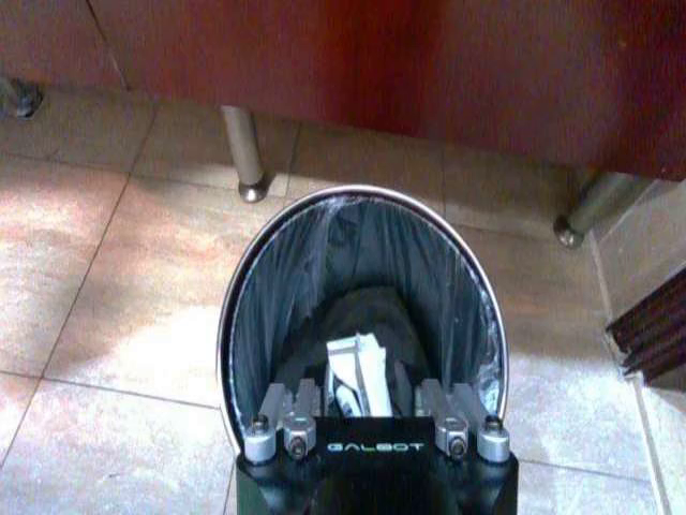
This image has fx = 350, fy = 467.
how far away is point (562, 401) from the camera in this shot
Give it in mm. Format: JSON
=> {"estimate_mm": 540}
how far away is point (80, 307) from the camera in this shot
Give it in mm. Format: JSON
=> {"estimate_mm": 561}
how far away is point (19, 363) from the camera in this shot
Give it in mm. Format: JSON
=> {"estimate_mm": 523}
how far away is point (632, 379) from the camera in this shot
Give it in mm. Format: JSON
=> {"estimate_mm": 552}
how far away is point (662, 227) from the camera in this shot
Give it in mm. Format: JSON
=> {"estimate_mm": 506}
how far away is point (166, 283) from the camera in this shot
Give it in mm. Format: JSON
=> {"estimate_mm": 586}
